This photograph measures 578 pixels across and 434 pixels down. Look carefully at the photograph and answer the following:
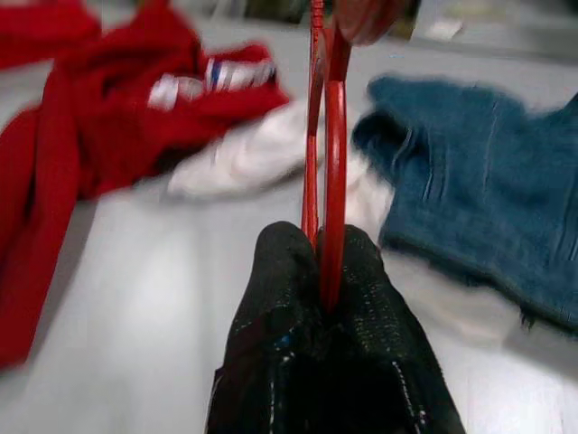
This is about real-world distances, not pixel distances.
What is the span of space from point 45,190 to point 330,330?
0.836 ft

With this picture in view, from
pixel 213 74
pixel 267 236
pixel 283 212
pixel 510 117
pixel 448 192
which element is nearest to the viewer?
pixel 267 236

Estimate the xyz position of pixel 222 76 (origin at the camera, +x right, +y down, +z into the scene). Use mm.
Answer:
(-66, -142, 385)

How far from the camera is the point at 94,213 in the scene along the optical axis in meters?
0.28

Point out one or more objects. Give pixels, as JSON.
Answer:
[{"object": "red hanger", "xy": [330, 180]}]

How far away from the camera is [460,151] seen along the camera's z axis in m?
0.28

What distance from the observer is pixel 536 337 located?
0.21 meters

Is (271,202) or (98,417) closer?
(98,417)

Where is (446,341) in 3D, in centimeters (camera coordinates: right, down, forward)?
(9.2, 7.4, 21.2)

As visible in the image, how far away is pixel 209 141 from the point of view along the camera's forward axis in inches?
13.09

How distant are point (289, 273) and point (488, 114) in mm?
336

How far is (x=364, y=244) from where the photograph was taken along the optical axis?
79 millimetres

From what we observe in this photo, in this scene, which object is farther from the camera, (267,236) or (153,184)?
(153,184)

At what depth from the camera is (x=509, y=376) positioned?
19.9 cm

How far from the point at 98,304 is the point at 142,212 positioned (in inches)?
3.25

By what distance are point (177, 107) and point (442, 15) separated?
2.344 feet

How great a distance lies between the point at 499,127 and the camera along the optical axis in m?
0.32

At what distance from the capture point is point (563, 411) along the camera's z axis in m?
0.19
